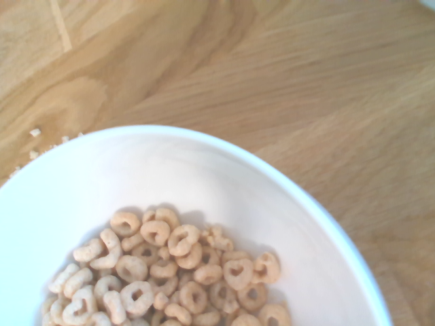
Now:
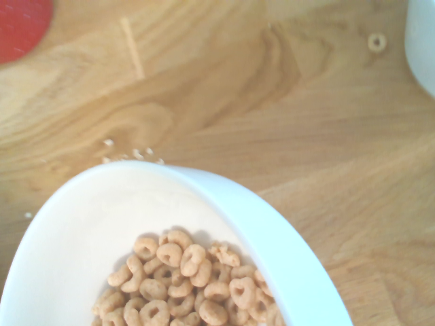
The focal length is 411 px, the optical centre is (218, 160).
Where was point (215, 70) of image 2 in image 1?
[152, 26]
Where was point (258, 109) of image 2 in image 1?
[208, 64]
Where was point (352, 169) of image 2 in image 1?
[334, 125]
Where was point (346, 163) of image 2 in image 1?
[326, 118]
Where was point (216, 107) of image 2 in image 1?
[157, 71]
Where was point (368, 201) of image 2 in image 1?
[360, 165]
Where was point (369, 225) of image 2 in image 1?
[364, 198]
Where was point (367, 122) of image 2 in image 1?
[349, 59]
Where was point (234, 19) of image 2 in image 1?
out of view
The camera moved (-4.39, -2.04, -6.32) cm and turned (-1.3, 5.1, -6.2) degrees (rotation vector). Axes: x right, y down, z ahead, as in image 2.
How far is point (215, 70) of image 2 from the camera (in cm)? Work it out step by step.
Same point in image 1: (152, 26)
Lens distortion: small
With the camera's turn undone = (152, 26) rotated by (1.3, -5.1, 6.2) degrees = (129, 5)
Shift in x = 129 - 215 = -86 px
Pixels from centre = 129 - 218 = -89 px
Depth = (focal length * move right - pixels from centre * move ahead) / shift = (411 * (-4.39) - (-89) * (-6.32)) / (-86) = (-1804.29 - 562.48) / (-86) = -2366.77 / (-86) = 27.5 cm
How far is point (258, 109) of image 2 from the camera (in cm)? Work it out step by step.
Same point in image 1: (208, 64)
Lens distortion: small
With the camera's turn undone = (208, 64) rotated by (1.3, -5.1, 6.2) degrees = (182, 51)
Shift in x = 182 - 258 = -76 px
Pixels from centre = 182 - 218 = -36 px
Depth = (focal length * move right - pixels from centre * move ahead) / shift = (411 * (-4.39) - (-36) * (-6.32)) / (-76) = (-1804.29 - 227.52) / (-76) = -2031.81 / (-76) = 26.7 cm
